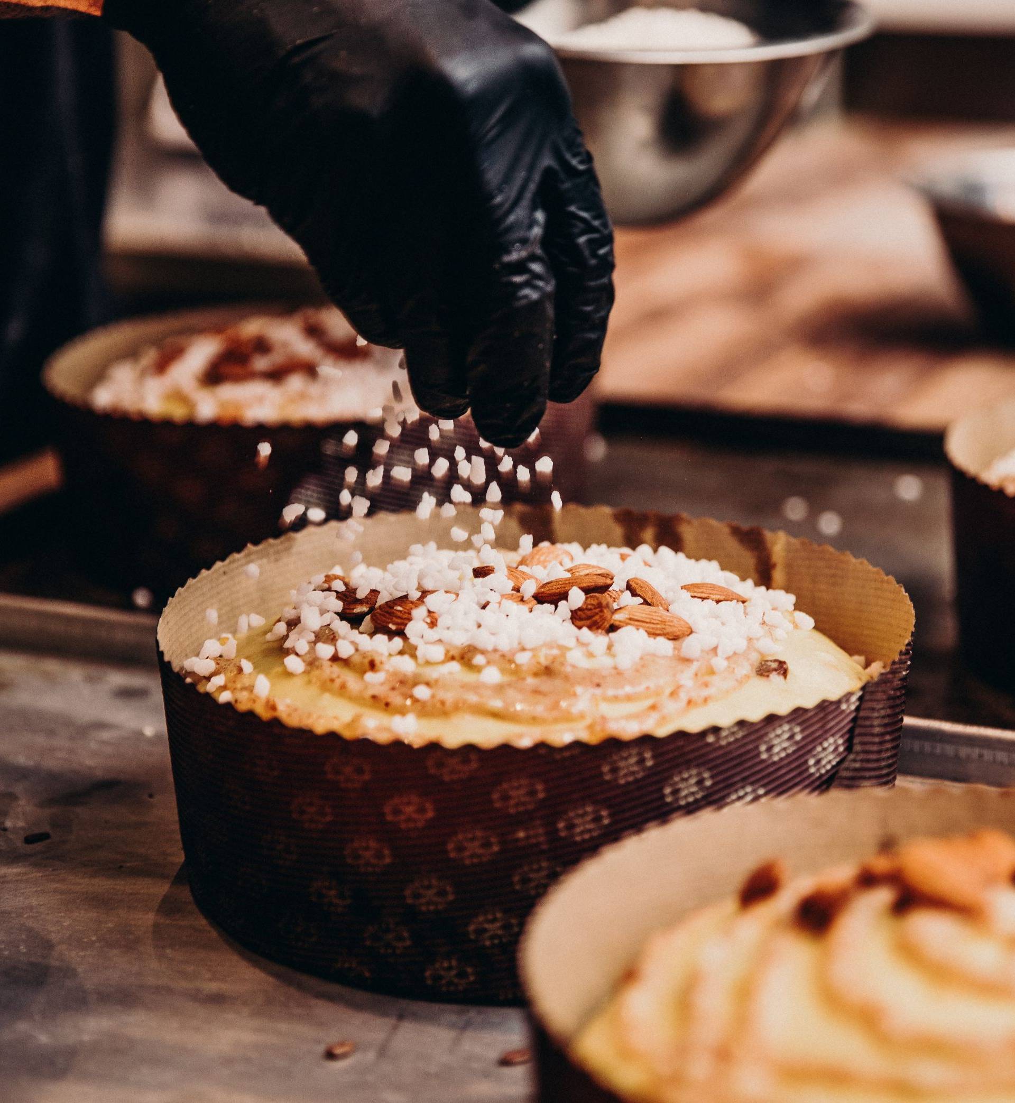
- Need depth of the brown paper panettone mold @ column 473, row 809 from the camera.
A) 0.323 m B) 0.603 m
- B) 0.603 m
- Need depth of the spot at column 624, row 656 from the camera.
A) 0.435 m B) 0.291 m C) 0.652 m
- C) 0.652 m
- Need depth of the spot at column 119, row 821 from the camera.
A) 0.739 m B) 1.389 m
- A) 0.739 m
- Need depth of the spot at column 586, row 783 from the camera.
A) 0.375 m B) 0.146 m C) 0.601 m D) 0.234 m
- C) 0.601 m
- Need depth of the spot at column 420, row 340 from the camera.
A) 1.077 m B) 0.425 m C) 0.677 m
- C) 0.677 m
